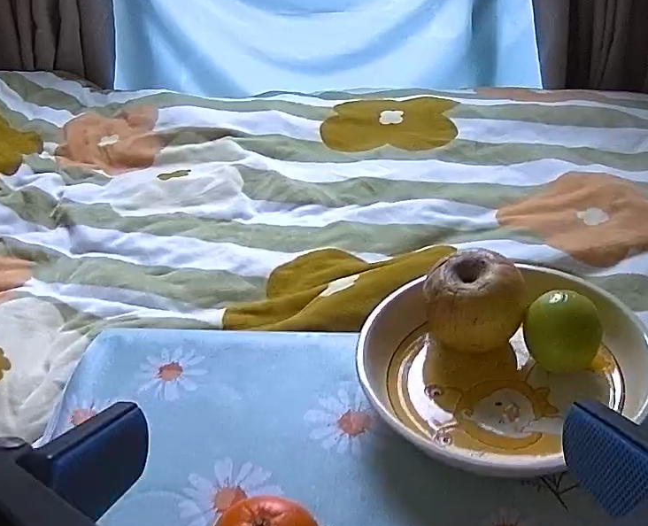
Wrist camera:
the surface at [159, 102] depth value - 1.385 m
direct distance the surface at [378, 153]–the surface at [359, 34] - 0.607 m
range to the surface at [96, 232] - 1.031 m
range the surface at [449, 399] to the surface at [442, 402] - 0.005 m
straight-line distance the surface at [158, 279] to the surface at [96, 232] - 0.193 m
